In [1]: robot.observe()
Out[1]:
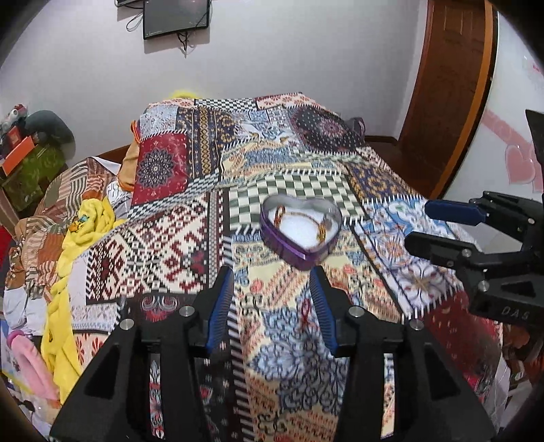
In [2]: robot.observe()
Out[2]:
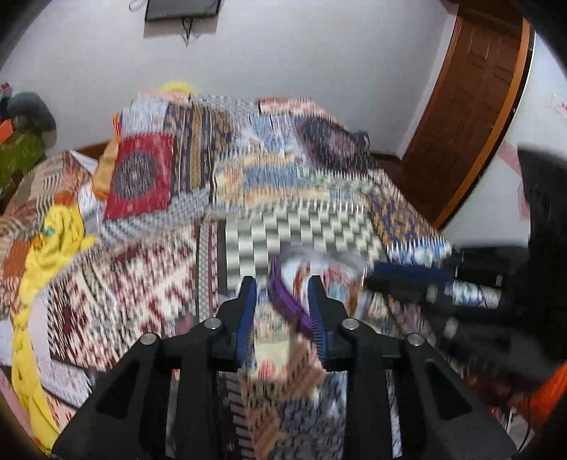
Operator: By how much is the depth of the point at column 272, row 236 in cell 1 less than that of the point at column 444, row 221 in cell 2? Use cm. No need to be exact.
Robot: 81 cm.
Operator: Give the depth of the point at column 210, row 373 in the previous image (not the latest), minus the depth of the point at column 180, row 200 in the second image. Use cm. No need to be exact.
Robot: -24 cm.
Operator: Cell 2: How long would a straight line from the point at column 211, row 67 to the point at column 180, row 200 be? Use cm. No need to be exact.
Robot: 105 cm.
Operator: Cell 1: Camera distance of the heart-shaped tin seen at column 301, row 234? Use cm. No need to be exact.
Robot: 23 cm.
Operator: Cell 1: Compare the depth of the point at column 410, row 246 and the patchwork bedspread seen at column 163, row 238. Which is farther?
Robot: The patchwork bedspread seen at column 163, row 238.
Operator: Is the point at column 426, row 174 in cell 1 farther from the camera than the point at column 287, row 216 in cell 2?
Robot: Yep.
